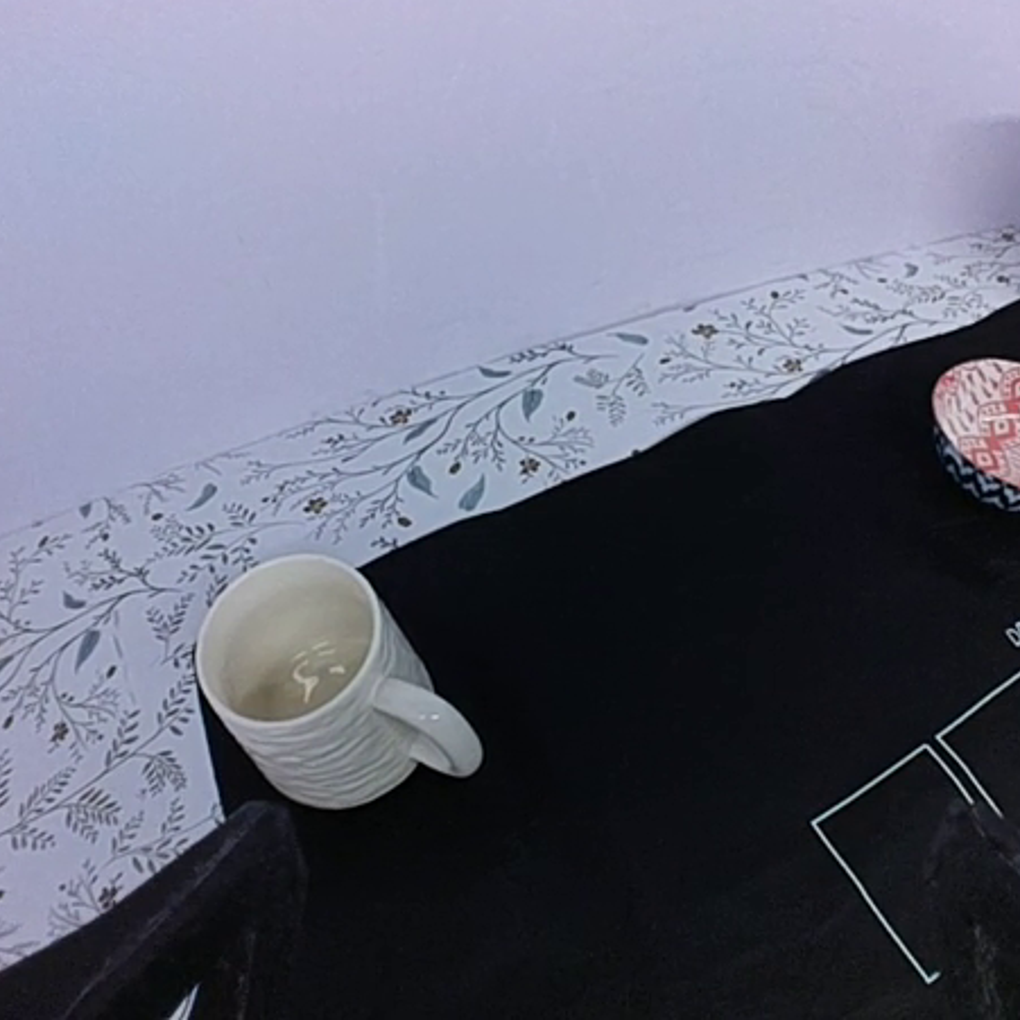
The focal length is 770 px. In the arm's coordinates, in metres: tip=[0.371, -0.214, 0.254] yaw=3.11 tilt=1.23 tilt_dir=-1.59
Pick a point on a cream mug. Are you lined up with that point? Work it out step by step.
Cream mug: at (310, 675)
Going straight down, the gripper lands at: (631, 1007)
Gap right in the image ≈ -0.161 m
Gap up in the image ≈ 0.151 m
Image right, in the arm's axes = (cos(yaw), sin(yaw)) = (cos(3.11), sin(3.11)) = (-1.000, 0.032)
Image up, in the arm's axes = (-sin(yaw), cos(yaw)) = (-0.032, -1.000)
Move = gap right · image right + gap up · image up = -0.161 · (-1.000, 0.032) + 0.151 · (-0.032, -1.000) = (0.156, -0.156) m
Goal = tip + move = (0.371, -0.214) + (0.156, -0.156) = (0.527, -0.370) m
Distance to move = √(0.156² + (-0.156)²) = 0.221 m
Lined up (within 0.02 m)? 0.221 ≥ 0.02, so no
